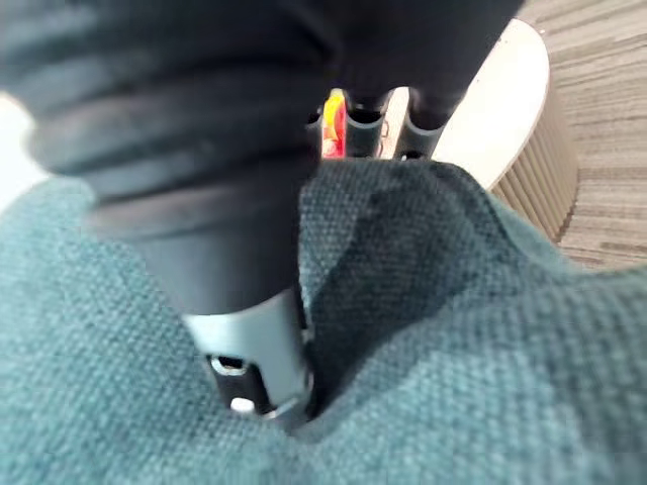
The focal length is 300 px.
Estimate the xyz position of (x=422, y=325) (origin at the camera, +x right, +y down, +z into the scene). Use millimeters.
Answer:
(27, 18, 77)

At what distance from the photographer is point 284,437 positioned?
0.262ft

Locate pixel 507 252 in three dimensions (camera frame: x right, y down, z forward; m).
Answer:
(0.053, 0.000, 0.084)

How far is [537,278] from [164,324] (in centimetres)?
10.0

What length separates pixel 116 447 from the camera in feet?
0.240

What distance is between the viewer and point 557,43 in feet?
2.575

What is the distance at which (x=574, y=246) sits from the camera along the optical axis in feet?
1.758

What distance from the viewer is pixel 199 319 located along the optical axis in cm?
6.5

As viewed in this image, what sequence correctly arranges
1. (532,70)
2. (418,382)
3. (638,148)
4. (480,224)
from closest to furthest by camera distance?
(418,382), (480,224), (532,70), (638,148)

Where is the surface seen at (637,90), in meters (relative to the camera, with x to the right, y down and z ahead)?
(0.639, -0.322, 0.582)

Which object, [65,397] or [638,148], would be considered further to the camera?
[638,148]

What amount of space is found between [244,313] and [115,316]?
4.7 centimetres

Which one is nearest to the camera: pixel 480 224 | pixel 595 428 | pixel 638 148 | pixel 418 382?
pixel 595 428

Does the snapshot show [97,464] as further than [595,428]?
Yes

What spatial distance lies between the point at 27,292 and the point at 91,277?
19 millimetres

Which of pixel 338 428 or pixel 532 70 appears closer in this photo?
pixel 338 428

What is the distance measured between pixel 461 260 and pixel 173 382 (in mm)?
84

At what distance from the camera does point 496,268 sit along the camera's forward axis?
8.0 centimetres

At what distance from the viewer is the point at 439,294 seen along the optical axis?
0.267 feet

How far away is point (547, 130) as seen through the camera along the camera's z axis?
1.435ft

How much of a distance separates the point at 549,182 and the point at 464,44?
0.531 meters

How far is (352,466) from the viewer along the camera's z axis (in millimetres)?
64
